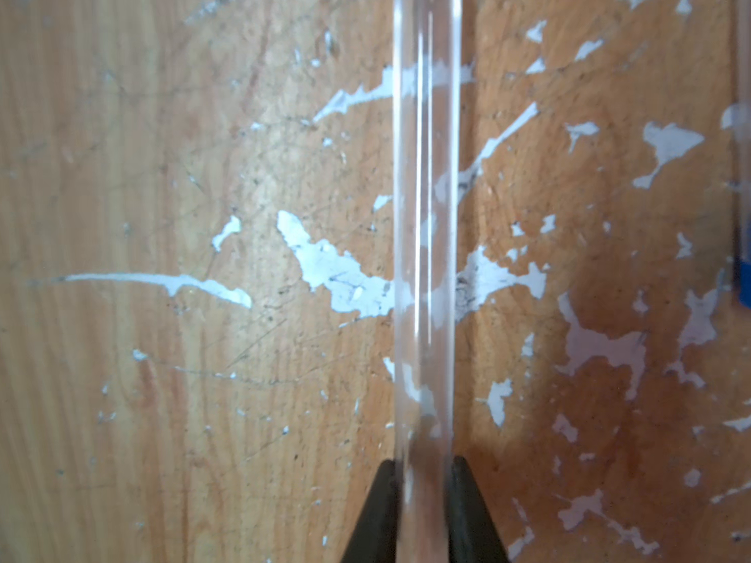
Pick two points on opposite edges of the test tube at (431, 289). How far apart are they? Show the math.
Real size ~ 1.6 cm
Endpoints: (394, 289), (455, 289)
Apparent size = 455 - 394 = 61 px
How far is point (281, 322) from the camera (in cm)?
9.6
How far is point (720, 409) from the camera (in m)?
0.100
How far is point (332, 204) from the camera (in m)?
0.087
